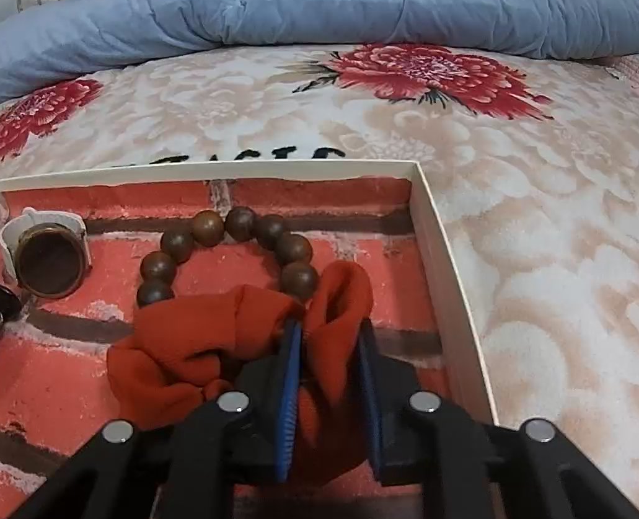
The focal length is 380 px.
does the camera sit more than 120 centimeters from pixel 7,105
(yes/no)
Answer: no
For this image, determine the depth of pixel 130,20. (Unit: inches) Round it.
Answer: 18 inches
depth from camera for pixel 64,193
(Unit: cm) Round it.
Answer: 23 centimeters
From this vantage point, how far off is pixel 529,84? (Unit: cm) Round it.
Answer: 39 centimeters
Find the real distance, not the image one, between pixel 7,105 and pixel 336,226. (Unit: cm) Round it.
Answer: 70 centimeters
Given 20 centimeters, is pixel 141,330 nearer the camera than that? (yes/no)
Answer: yes
